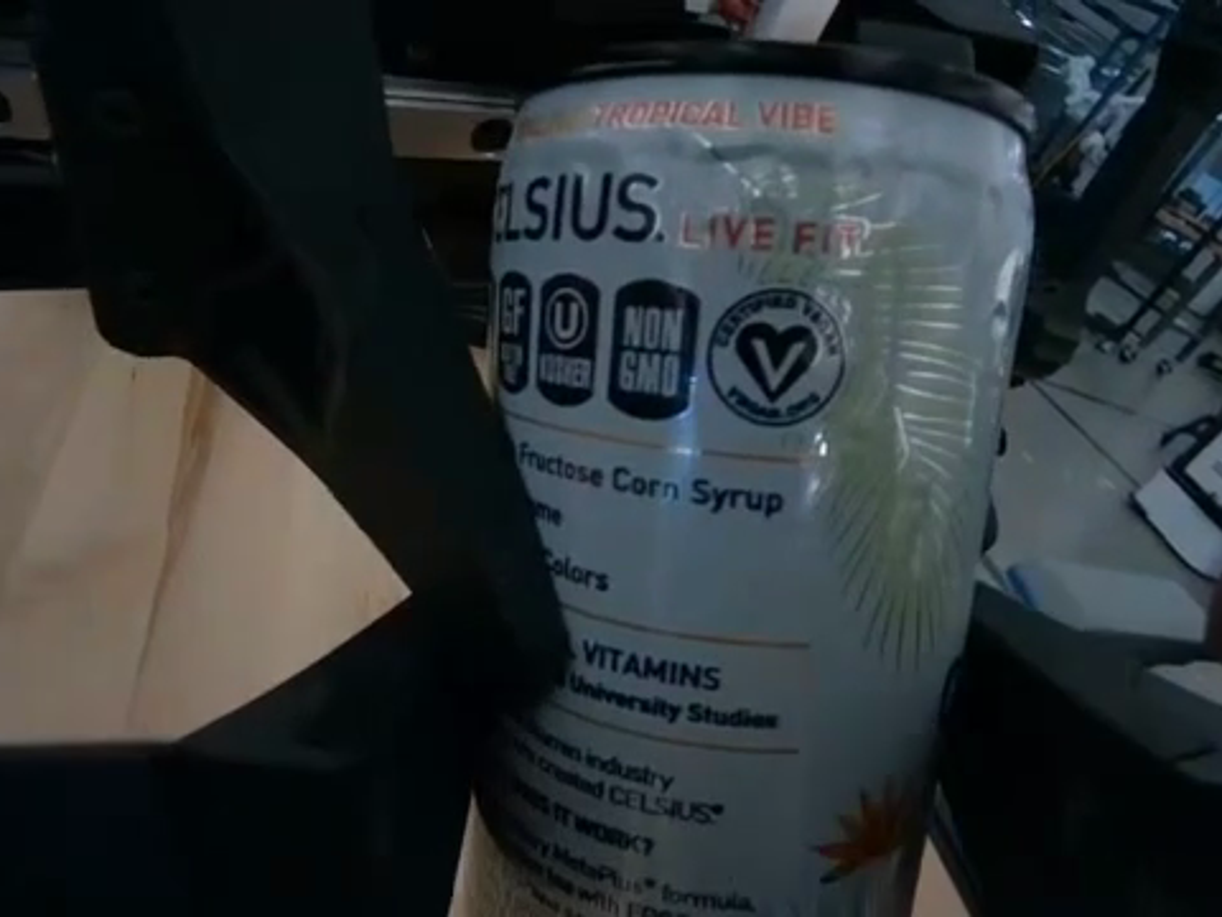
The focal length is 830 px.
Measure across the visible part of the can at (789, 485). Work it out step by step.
Actual size ~ 4.4 cm
Opposite edges: (524, 475), (987, 494)
Size in pixels = sqrt((987 - 524)**2 + (494 - 475)**2) = 463 px
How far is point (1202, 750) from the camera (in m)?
0.061
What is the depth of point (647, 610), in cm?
7.3
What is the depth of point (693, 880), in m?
0.076
